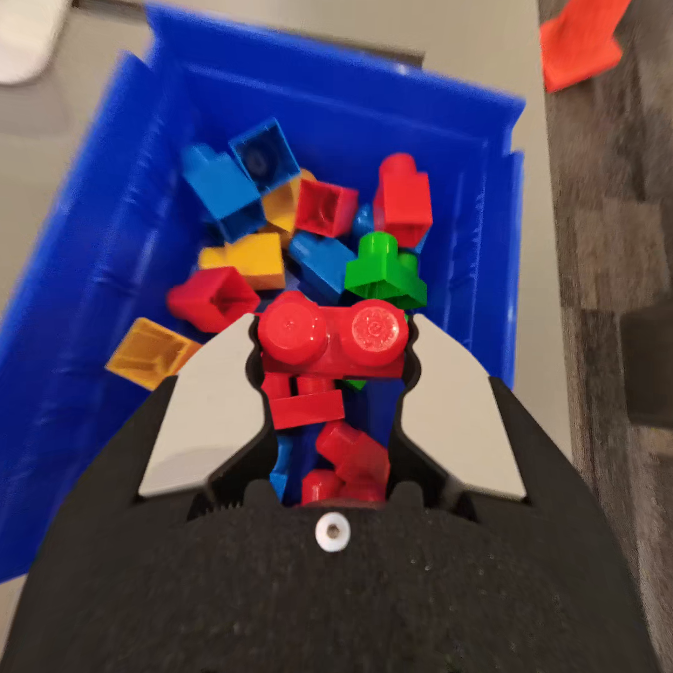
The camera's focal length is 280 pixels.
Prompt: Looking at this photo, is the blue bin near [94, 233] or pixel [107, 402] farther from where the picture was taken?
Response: pixel [107, 402]

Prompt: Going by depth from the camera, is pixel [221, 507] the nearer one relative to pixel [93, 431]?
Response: Yep

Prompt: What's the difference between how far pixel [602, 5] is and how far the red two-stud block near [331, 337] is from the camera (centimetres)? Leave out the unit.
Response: 89.6

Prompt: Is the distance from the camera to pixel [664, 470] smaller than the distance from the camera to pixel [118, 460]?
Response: Nope

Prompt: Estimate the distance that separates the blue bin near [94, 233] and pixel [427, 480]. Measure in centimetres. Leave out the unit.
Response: 17.9

